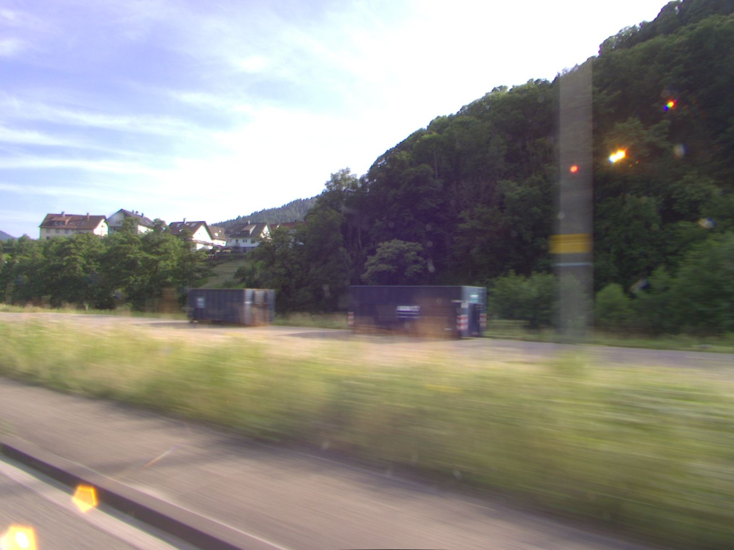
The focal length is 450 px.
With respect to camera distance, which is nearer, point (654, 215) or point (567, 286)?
point (567, 286)

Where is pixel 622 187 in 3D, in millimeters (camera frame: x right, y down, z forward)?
(40886, -13441, 69891)

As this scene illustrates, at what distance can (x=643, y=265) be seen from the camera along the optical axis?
2275 inches

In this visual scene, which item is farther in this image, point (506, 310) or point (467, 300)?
point (506, 310)

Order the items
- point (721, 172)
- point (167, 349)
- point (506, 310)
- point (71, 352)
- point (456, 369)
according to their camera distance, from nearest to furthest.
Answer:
point (167, 349)
point (71, 352)
point (456, 369)
point (506, 310)
point (721, 172)

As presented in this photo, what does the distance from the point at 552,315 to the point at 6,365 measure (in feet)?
100

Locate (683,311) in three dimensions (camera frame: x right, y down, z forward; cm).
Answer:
(1871, 210, 2552)

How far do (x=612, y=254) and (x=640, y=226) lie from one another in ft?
19.4

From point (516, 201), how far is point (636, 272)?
20.0 meters

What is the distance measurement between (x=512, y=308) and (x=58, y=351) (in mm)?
31017

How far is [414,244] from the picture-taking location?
76.4m

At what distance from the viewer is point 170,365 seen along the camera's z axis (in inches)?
258

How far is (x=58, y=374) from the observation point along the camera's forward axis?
7.06 metres

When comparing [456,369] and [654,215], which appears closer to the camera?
[456,369]

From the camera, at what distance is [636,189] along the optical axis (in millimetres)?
68712

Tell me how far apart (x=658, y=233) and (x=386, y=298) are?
54081mm

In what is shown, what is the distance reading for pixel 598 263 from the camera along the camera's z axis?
60.5 m

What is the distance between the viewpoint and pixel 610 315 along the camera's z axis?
2995 centimetres

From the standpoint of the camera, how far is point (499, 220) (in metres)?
72.7

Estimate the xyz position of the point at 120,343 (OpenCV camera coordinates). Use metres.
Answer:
(-4.11, 1.11, 7.79)

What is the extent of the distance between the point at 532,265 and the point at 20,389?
7615cm

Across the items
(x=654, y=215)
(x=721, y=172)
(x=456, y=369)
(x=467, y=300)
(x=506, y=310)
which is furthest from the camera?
(x=721, y=172)

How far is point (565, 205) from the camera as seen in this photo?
7201 cm
